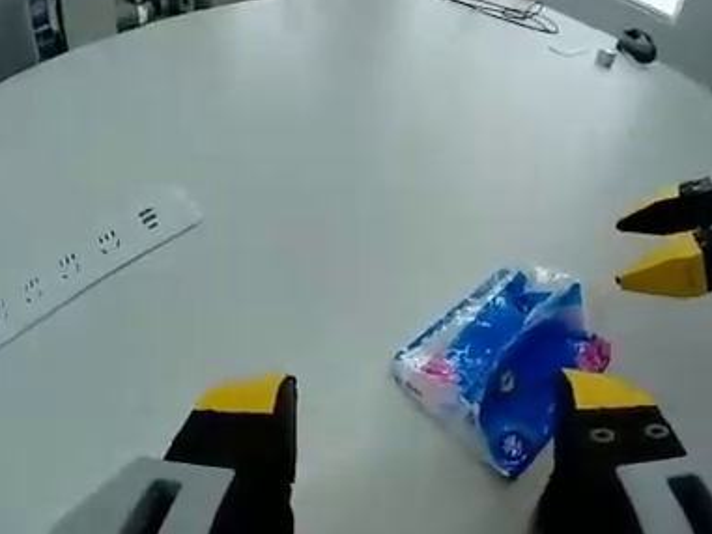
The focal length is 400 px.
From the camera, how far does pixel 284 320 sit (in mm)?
258

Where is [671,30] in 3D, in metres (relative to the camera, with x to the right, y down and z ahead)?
(1.450, -1.071, 1.138)

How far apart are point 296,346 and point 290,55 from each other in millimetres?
467

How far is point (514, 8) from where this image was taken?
40.52 inches

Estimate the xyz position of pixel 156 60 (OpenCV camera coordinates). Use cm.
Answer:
(-33.1, -30.1, 50.0)

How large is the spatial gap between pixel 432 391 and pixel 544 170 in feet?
0.993

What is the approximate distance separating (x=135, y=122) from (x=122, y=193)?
0.129m

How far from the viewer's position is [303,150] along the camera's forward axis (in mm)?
376

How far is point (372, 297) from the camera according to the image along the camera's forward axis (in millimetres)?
274

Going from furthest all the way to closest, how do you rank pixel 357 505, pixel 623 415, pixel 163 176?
pixel 163 176, pixel 357 505, pixel 623 415

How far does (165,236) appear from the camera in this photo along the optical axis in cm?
29.1

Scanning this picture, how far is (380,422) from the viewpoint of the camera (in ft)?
0.715

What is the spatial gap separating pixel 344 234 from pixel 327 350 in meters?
0.101

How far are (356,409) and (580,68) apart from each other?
2.807 ft

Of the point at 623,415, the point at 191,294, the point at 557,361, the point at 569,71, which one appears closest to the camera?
the point at 623,415

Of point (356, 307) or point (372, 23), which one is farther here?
point (372, 23)

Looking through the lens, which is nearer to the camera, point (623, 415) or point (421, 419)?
point (623, 415)

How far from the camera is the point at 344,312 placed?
0.265m

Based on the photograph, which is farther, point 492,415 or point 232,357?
point 232,357

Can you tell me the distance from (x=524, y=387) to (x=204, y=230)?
258 millimetres

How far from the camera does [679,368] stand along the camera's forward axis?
23.6 cm

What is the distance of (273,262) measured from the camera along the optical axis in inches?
11.26

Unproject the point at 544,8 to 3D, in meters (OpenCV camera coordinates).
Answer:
(0.718, -1.012, 1.170)
